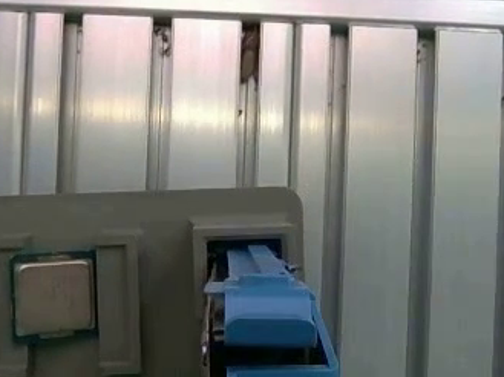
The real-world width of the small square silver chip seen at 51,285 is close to 3 cm.
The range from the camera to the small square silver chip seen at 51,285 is 25 cm.
